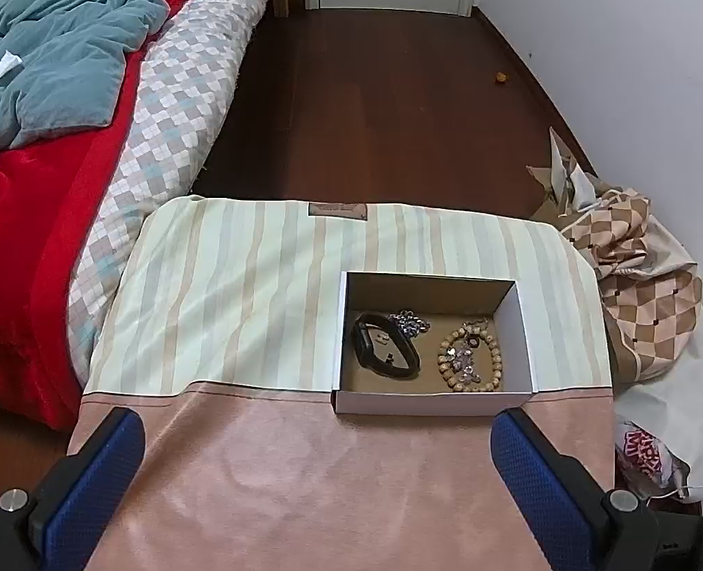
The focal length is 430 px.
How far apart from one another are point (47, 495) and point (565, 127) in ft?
5.509

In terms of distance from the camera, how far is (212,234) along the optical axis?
1.685ft

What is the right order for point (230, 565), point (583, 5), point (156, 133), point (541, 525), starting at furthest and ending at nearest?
1. point (583, 5)
2. point (156, 133)
3. point (230, 565)
4. point (541, 525)

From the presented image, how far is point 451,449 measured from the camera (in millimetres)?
386

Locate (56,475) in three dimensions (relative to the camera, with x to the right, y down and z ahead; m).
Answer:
(-0.065, 0.043, 0.071)

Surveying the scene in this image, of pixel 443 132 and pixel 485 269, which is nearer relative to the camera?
pixel 485 269

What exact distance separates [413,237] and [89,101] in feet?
1.853

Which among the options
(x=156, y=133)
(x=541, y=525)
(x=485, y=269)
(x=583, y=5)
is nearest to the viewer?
(x=541, y=525)

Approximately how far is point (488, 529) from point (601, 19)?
55.73 inches

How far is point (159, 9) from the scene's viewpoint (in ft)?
2.458

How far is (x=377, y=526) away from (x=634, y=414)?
26.50 inches

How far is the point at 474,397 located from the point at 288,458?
0.182 meters

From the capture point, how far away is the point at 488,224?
1.771 ft

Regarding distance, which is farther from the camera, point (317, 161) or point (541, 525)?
point (317, 161)

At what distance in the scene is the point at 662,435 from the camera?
627 millimetres

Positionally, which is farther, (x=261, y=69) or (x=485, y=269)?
(x=261, y=69)

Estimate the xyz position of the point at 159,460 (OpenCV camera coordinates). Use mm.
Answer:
(-180, 167, 348)

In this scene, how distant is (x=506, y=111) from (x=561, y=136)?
24.5cm

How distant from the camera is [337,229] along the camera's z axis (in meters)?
0.517

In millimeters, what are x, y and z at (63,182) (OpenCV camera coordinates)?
(-406, -149, 489)

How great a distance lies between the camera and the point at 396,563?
0.325 metres

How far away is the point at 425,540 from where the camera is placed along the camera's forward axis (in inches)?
13.28

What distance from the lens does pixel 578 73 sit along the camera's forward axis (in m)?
1.200
